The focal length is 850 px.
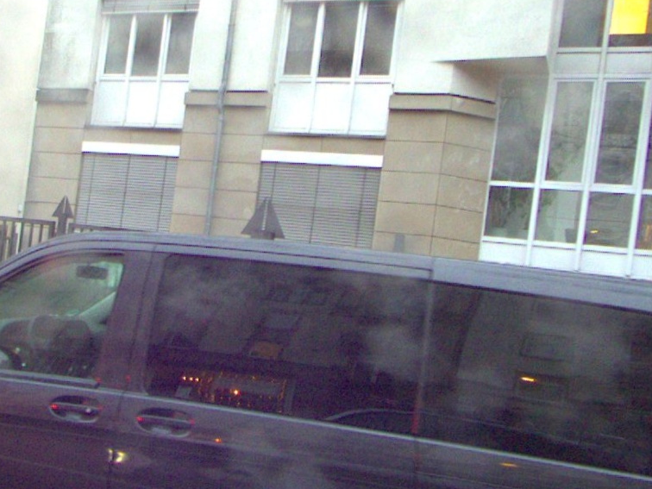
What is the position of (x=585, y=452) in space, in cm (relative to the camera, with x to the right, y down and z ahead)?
(82, 65, 294)

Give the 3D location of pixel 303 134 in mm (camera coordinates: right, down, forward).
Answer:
(-440, -1809, 14916)

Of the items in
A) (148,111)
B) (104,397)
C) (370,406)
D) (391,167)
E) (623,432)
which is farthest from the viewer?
(148,111)

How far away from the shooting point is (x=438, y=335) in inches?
122

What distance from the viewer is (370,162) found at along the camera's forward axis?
47.8ft

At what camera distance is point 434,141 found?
46.9ft

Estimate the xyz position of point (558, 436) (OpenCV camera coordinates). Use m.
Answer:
(0.75, 0.61, 2.96)

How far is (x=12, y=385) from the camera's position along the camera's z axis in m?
3.60

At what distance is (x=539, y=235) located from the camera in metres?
15.4

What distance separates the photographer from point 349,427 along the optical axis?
307cm

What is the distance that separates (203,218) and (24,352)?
11088 mm

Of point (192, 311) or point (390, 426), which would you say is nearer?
point (390, 426)

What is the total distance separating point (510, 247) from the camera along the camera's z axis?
14.5 meters

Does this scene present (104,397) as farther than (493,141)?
No

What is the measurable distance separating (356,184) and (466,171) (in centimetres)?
173

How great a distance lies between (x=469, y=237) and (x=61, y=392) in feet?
37.6

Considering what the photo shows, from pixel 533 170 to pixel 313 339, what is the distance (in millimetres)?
12642

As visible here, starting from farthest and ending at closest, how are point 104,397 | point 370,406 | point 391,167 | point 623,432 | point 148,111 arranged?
point 148,111 > point 391,167 > point 104,397 > point 370,406 > point 623,432

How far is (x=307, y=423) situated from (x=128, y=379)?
2.60ft

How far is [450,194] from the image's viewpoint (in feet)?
46.9

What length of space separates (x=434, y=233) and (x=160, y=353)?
1104cm

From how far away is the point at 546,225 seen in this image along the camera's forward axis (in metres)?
15.6

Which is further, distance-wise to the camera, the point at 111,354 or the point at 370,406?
the point at 111,354
